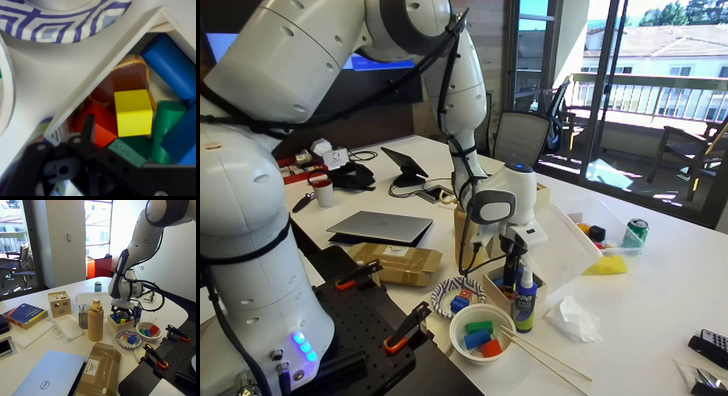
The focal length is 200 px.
Query: The point at 82,131 or the yellow cube seen at 134,114: which one is nearer the camera?
Result: It looks like the point at 82,131 is nearer.
Query: Find the depth of the red block seen at 103,122.
Result: The red block seen at 103,122 sits about 180 millimeters away.
Query: i need the depth for the plate seen at 54,30
Result: The plate seen at 54,30 sits about 162 millimeters away.
Query: Q: distance between the point at 154,175 and the point at 169,154?
Result: Roughly 101 millimeters.
Query: Which is nearer to us in this shot, the point at 154,175 or the point at 24,129?
Result: The point at 154,175 is nearer the lens.
Query: depth from camera for the point at 44,139
Result: 178 millimeters from the camera.
Query: How far is the point at 169,154 from where the picture was taken?
Result: That's 179 millimeters.
Query: What distance is the point at 97,50 from the camera at?
Result: The point at 97,50 sits about 201 millimeters away.
